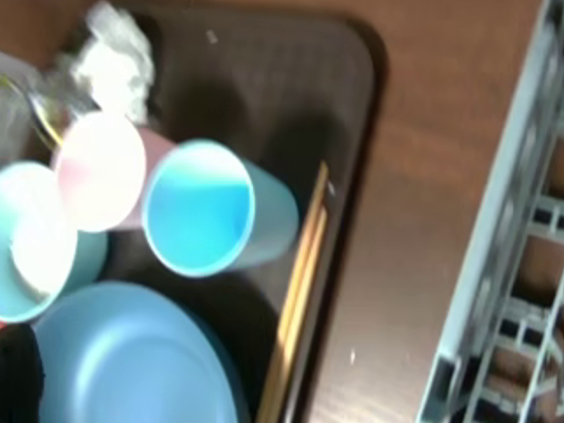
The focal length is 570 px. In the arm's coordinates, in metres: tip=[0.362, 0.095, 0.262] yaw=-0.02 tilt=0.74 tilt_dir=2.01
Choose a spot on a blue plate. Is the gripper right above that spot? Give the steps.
Blue plate: pixel (143, 411)
Where the gripper would land: (502, 313)
Offset right in the picture ≈ -0.261 m
Offset up in the picture ≈ -0.077 m
Picture right, in the arm's axes = (cos(yaw), sin(yaw)) = (cos(-0.02), sin(-0.02)) = (1.000, -0.020)
Picture up, in the arm's axes = (-sin(yaw), cos(yaw)) = (0.020, 1.000)
Move = offset right × picture right + offset up × picture up = -0.261 × (1.000, -0.020) + (-0.077) × (0.020, 1.000) = (-0.263, -0.072) m
Target = tip + move = (0.362, 0.095) + (-0.263, -0.072) = (0.099, 0.023) m
Distance to move = √((-0.263)² + (-0.072)²) = 0.273 m
Lined up (within 0.02 m)? 0.273 ≥ 0.02, so no
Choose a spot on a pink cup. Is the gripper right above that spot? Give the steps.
Pink cup: pixel (111, 151)
Where the gripper would land: (502, 313)
Offset right in the picture ≈ -0.238 m
Offset up in the picture ≈ 0.098 m
Picture right, in the arm's axes = (cos(yaw), sin(yaw)) = (cos(-0.02), sin(-0.02)) = (1.000, -0.020)
Picture up, in the arm's axes = (-sin(yaw), cos(yaw)) = (0.020, 1.000)
Move = offset right × picture right + offset up × picture up = -0.238 × (1.000, -0.020) + 0.098 × (0.020, 1.000) = (-0.236, 0.103) m
Target = tip + move = (0.362, 0.095) + (-0.236, 0.103) = (0.126, 0.198) m
Distance to move = √((-0.236)² + 0.103²) = 0.257 m
Lined up (within 0.02 m)? 0.257 ≥ 0.02, so no
